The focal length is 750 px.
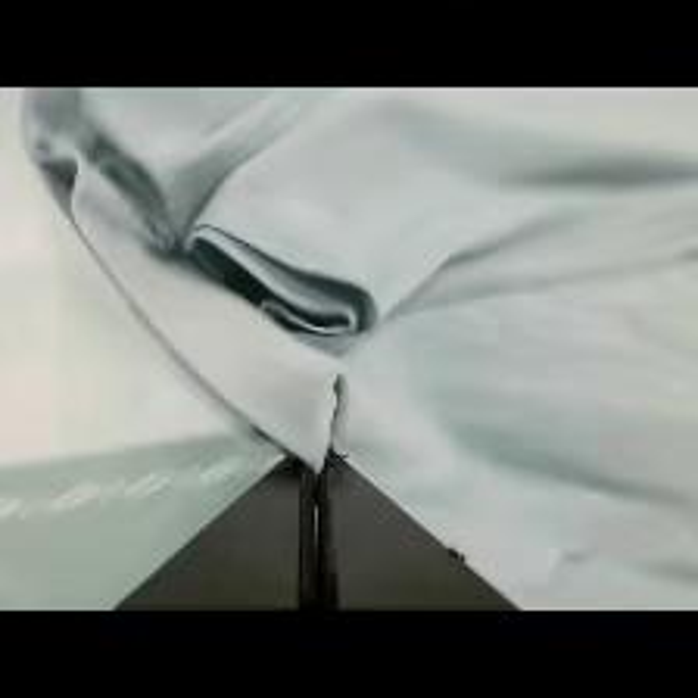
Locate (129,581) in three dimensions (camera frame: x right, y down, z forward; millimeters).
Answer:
(-97, 109, 370)

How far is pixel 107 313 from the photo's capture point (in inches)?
13.21

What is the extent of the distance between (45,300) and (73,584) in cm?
13.7

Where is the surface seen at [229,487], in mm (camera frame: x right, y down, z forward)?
(-50, 66, 387)

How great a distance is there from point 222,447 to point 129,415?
53mm

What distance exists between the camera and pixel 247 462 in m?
0.390

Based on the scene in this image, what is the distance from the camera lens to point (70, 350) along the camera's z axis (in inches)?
13.06

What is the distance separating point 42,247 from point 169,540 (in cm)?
15.7

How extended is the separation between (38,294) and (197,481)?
0.122 m

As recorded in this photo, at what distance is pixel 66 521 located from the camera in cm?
34.9

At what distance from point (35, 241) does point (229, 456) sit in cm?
14.2

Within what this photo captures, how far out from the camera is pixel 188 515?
1.246 ft

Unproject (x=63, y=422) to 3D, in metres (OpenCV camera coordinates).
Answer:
(-0.118, 0.028, 0.338)

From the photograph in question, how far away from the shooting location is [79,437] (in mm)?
343

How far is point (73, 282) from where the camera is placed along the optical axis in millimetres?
325

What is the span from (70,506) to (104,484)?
1.8cm

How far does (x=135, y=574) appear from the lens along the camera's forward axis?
37.1cm

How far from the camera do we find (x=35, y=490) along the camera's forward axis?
339 mm
